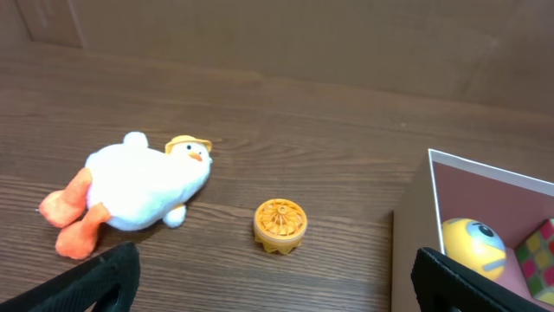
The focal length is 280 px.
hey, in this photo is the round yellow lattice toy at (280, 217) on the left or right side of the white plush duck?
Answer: right
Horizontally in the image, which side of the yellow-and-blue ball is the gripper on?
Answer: left
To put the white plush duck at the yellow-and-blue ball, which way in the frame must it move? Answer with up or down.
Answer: down
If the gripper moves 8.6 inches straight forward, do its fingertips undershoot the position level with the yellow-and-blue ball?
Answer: no
